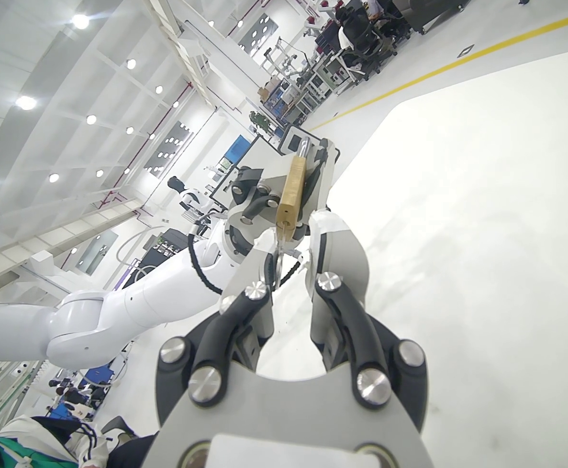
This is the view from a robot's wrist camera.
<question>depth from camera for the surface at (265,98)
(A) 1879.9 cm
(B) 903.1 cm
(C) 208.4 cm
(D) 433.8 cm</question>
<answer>D</answer>
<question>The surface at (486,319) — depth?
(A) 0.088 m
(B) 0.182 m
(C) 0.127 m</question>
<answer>B</answer>
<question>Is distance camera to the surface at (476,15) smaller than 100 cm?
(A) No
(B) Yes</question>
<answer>A</answer>
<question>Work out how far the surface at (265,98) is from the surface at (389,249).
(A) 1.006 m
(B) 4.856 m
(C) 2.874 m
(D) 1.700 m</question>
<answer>B</answer>
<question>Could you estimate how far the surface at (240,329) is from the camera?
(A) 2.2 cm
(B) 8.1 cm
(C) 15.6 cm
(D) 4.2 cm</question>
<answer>B</answer>
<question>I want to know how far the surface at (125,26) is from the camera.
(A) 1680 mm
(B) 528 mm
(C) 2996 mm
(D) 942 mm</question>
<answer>C</answer>
